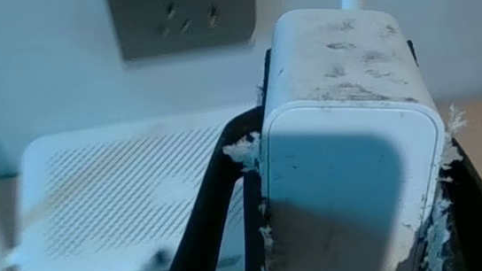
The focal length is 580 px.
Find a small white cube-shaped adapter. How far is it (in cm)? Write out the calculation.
Pixel: (353, 133)
Endpoints: (262, 177), (436, 182)
Span in the image = √((436 - 262)² + (182 - 177)²) = 174 px
Real span ≈ 2.9 cm
Distance = focal length · real span / span in the image = 580 · 2.9 / 174 = 9.7 cm
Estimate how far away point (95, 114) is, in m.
0.396
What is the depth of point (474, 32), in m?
0.448
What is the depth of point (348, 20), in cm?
11.9
